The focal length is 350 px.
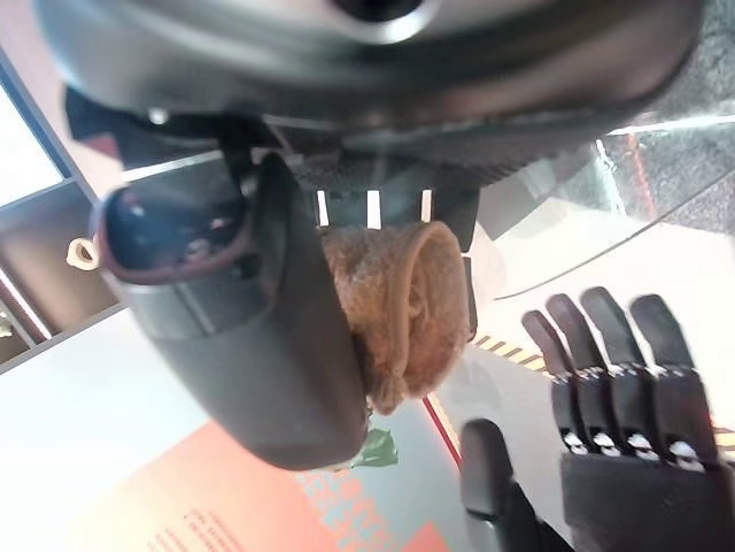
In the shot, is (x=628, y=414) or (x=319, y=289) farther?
(x=628, y=414)

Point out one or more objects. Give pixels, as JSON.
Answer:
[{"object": "cloth", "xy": [402, 311]}]

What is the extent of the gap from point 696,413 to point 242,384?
0.217m

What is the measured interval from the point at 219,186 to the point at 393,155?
2.9cm

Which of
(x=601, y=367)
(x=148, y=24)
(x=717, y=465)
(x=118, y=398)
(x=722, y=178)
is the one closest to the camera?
(x=148, y=24)

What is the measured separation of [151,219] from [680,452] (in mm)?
234

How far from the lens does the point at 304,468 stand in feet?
0.294

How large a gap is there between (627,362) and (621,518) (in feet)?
0.260

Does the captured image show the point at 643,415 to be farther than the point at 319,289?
Yes

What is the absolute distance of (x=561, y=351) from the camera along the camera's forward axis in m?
0.222

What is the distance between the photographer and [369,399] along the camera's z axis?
0.297 ft

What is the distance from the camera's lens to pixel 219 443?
1.447 metres

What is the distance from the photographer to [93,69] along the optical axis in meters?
0.045

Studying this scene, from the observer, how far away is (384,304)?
0.088 meters

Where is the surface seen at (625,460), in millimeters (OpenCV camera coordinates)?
(137, 91, 183)

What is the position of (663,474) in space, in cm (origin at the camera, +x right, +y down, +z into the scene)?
(14.5, 9.1, 16.8)

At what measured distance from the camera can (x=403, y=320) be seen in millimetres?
89

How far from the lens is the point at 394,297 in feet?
0.290
